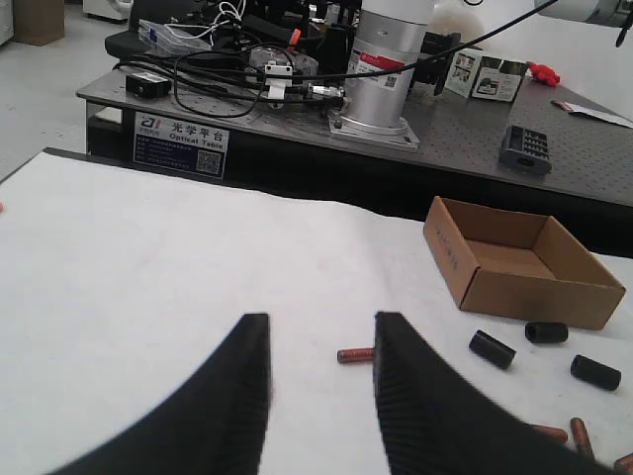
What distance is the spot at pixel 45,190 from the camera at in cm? 49.7
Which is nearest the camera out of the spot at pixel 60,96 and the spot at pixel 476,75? spot at pixel 476,75
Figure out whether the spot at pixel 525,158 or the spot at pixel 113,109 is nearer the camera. spot at pixel 113,109
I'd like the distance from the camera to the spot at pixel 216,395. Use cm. 8.0
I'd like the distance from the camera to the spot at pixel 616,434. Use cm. 36.1
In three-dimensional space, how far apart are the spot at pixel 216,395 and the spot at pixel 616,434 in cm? 39.0
